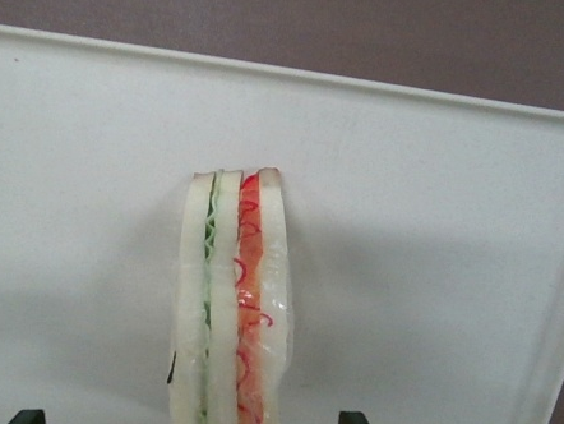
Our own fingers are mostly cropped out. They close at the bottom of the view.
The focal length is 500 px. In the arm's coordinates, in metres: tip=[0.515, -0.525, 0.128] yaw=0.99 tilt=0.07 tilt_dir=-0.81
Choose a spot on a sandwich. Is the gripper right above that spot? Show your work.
Sandwich: at (232, 336)
Where the gripper would land: (203, 372)
Error right in the image ~ 0.012 m
Error up in the image ~ 0.011 m
Image right, in the arm's axes = (cos(yaw), sin(yaw)) = (cos(0.99), sin(0.99)) = (0.549, 0.836)
Image up, in the arm's axes = (-sin(yaw), cos(yaw)) = (-0.836, 0.549)
Move = error right * image right + error up * image up = 0.012 * (0.549, 0.836) + 0.011 * (-0.836, 0.549) = (-0.003, 0.016) m
Goal = tip + move = (0.515, -0.525) + (-0.003, 0.016) = (0.512, -0.509) m
Length of the move = sqrt((-0.003)**2 + 0.016**2) = 0.016 m
Lined up (within 0.02 m)? 0.016 < 0.02, so yes
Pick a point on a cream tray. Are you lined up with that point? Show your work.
Cream tray: at (27, 229)
Where the gripper would land: (203, 372)
Error right in the image ~ -0.102 m
Error up in the image ~ 0.044 m
Image right, in the arm's axes = (cos(yaw), sin(yaw)) = (cos(0.99), sin(0.99)) = (0.549, 0.836)
Image up, in the arm's axes = (-sin(yaw), cos(yaw)) = (-0.836, 0.549)
Move = error right * image right + error up * image up = -0.102 * (0.549, 0.836) + 0.044 * (-0.836, 0.549) = (-0.093, -0.061) m
Goal = tip + move = (0.515, -0.525) + (-0.093, -0.061) = (0.422, -0.586) m
Length of the move = sqrt((-0.093)**2 + (-0.061)**2) = 0.111 m
Lined up (within 0.02 m)? 0.111 >= 0.02, so no
